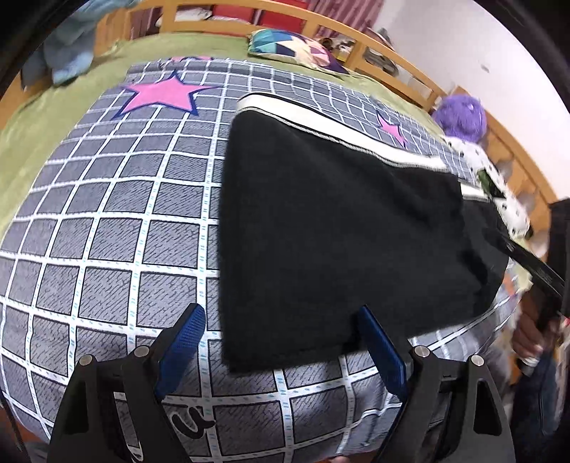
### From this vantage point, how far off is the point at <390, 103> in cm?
69.1 centimetres

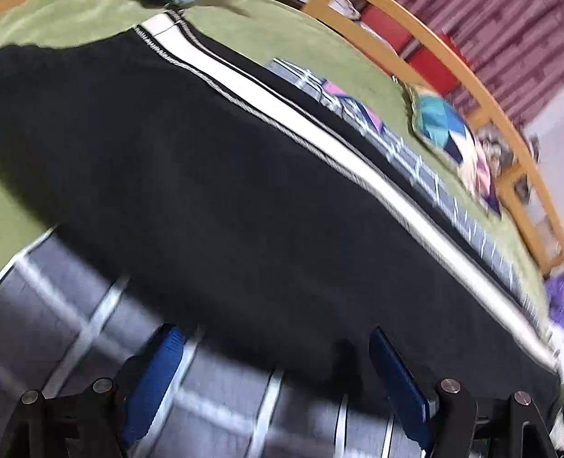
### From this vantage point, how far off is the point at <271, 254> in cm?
14.3 centimetres

